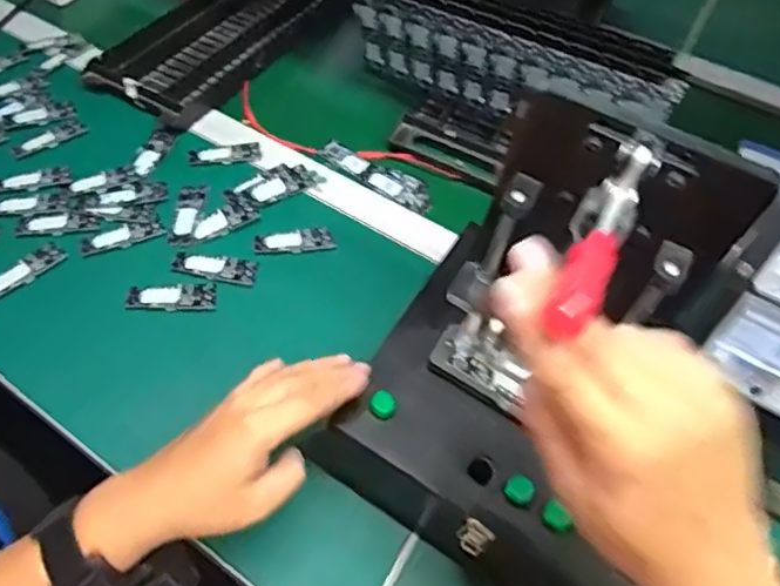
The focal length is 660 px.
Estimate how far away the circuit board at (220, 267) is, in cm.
56.6
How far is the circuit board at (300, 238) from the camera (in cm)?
58.9
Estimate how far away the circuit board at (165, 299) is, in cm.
54.2
